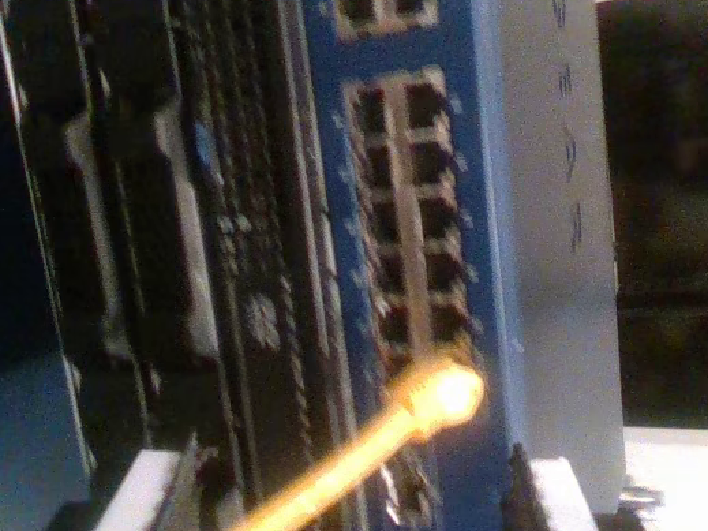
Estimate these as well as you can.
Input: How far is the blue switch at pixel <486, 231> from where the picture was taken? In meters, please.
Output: Maybe 0.202 meters.
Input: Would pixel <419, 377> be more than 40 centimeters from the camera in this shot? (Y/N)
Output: N
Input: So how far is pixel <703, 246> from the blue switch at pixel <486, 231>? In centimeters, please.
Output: ~165.3 centimeters
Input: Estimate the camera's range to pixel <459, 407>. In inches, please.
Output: About 8.3 inches.
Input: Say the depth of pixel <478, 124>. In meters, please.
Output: Estimated at 0.198 meters.
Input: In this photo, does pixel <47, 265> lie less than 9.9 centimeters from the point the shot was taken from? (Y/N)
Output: N
